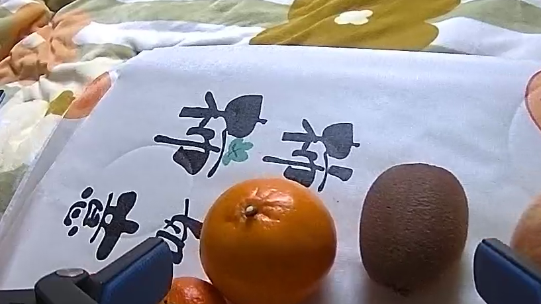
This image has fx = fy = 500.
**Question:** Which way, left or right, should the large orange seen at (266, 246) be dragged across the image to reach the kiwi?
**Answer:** right

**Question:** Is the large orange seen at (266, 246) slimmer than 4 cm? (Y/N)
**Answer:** N

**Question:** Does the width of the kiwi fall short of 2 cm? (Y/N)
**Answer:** N

